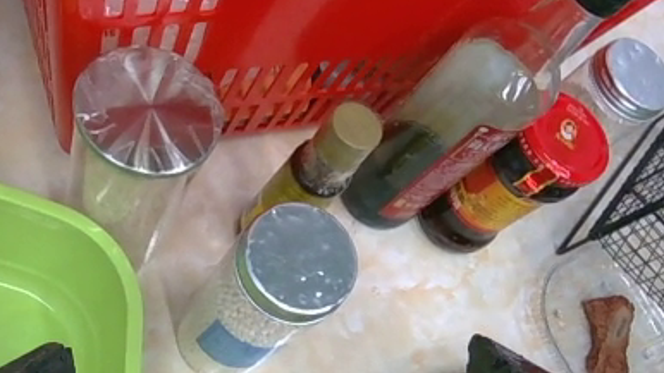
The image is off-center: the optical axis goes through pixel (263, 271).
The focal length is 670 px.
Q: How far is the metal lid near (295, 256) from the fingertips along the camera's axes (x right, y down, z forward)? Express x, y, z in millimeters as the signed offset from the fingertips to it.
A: [14, -26, 161]
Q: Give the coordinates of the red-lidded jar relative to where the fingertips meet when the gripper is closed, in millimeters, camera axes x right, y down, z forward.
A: [183, -91, 262]
